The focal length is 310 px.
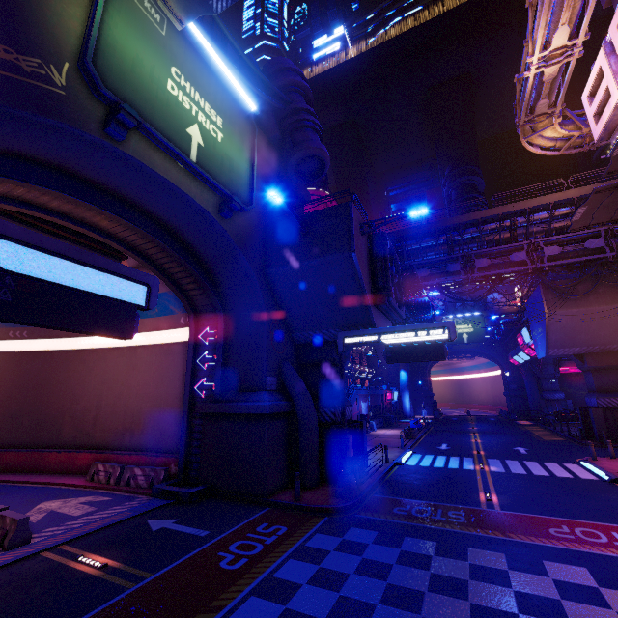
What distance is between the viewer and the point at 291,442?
15641 millimetres

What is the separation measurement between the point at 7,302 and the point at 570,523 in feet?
55.7

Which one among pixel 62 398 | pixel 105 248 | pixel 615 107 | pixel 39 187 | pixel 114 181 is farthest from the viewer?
pixel 62 398

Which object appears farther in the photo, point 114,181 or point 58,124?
point 114,181

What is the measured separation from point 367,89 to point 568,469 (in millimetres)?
77581

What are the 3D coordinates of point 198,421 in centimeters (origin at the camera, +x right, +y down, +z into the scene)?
(-584, 594, 1633)

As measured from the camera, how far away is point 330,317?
16.7 meters

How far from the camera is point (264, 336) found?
15.8 m

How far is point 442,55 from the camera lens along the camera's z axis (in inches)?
2458

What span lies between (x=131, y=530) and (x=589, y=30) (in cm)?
9321

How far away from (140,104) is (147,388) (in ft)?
50.4

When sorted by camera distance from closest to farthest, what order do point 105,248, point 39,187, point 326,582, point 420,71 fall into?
point 326,582, point 39,187, point 105,248, point 420,71

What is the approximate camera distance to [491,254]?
27328mm

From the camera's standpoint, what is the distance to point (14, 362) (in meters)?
21.6

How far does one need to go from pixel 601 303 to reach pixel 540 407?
30.8 m

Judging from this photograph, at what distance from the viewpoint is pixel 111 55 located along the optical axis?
919 centimetres

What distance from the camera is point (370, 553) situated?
8992mm

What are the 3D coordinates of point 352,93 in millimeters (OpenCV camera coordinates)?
(9989, -49065, 70250)

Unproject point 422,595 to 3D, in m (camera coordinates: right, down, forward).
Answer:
(2.61, 6.59, 7.12)

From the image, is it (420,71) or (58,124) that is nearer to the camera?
(58,124)

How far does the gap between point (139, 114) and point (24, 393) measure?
21389 millimetres

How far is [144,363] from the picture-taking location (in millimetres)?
19594

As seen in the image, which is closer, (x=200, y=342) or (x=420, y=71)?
(x=200, y=342)
